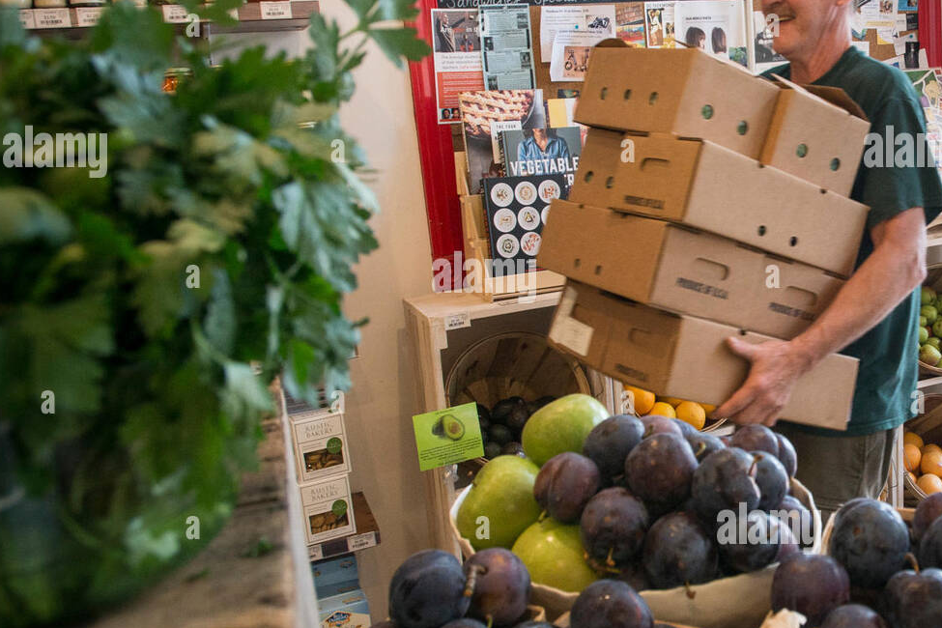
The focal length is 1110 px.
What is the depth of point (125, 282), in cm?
73.8
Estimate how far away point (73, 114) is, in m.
0.759
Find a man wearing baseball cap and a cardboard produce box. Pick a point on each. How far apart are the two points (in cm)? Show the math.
Man wearing baseball cap: pixel (893, 222), depth ≈ 169.1 cm
Cardboard produce box: pixel (685, 356), depth ≈ 158.4 cm
Difference across the image ≈ 39.2 cm
Depth difference = 169.1 - 158.4 = 10.7 cm
Distance = √(difference across the image² + depth difference²) = √(39.2² + 10.7²) = 40.6 cm
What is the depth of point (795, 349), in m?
1.651
